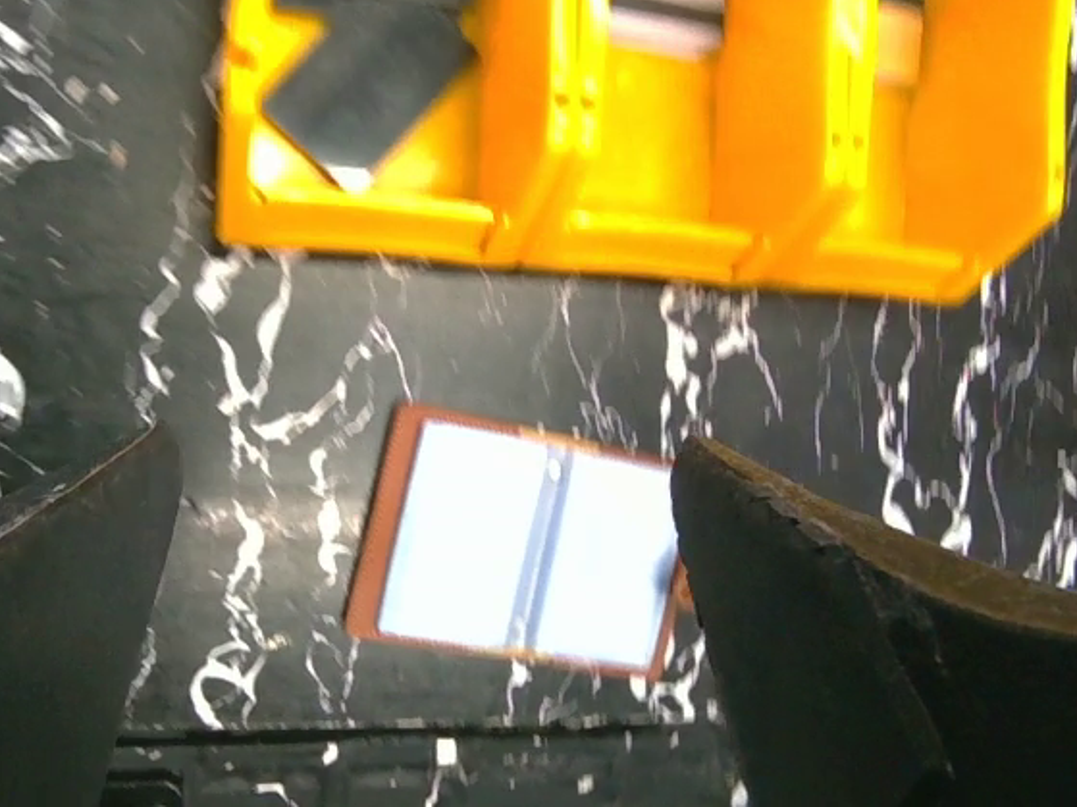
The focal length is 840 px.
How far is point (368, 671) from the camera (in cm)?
36.7
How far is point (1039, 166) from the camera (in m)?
0.370
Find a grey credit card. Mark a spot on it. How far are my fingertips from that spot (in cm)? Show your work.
Where the fingertips would meet: pixel (418, 452), depth ≈ 14.9 cm
Grey credit card: pixel (394, 54), depth ≈ 35.4 cm
Ahead = object depth - fingertip depth = 35.4 - 14.9 = 20.5 cm
Right of the fingertips ≈ -1.4 cm
Down from the fingertips ≈ -14.4 cm
Distance = sqrt(ahead^2 + right^2 + down^2) = sqrt(20.5^2 + (-1.4)^2 + (-14.4)^2) = 25.1 cm
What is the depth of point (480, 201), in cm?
35.5
